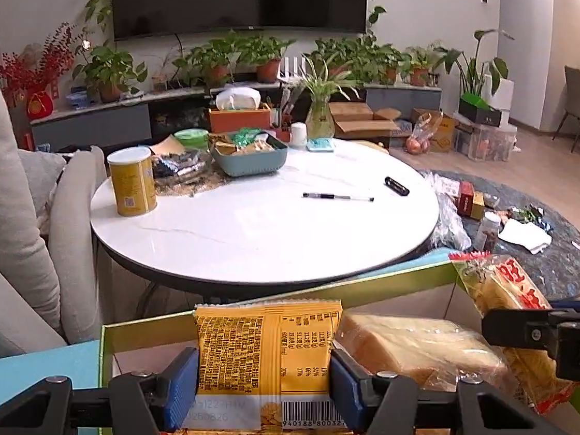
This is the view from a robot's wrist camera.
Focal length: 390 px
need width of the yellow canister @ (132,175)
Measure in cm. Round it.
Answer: Best guess: 8cm.
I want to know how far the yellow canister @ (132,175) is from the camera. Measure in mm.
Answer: About 668mm.
